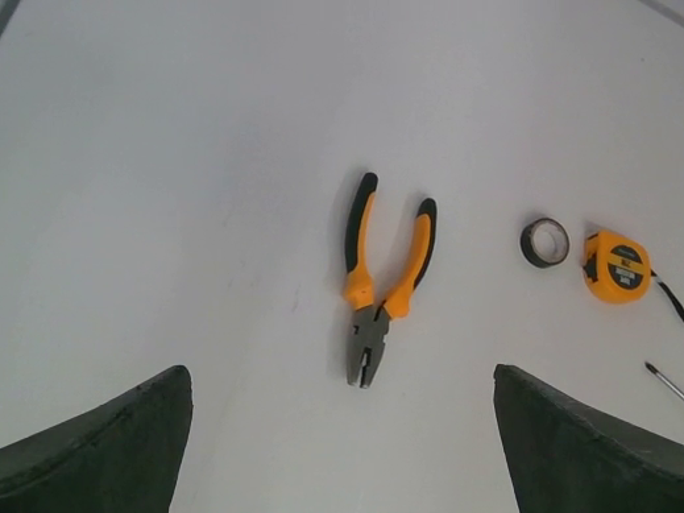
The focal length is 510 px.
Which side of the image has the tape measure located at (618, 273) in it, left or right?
Right
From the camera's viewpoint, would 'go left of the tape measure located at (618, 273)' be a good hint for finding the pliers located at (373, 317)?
Yes
